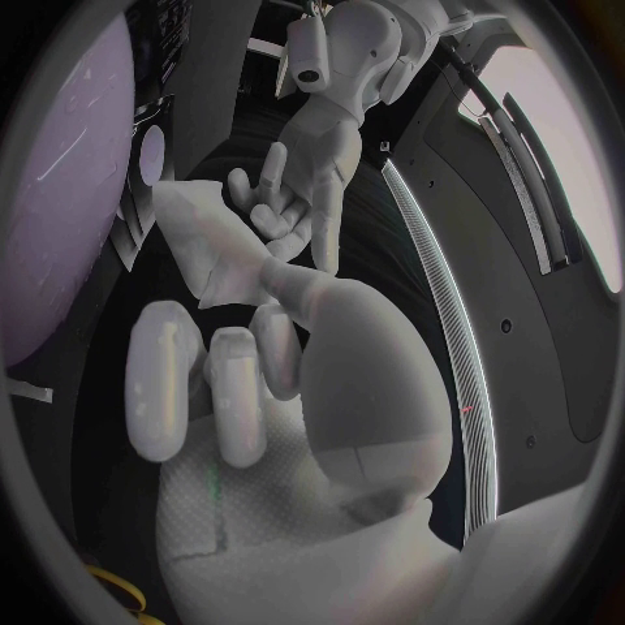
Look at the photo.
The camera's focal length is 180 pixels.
[INFO] point (391,192) depth: 2.04 meters.
[INFO] lens-to-point (395,141) distance: 2.09 meters.
[INFO] viewer distance to point (241,158): 0.95 meters.
[INFO] point (366,233) rearward offset from point (250,175): 0.28 meters.
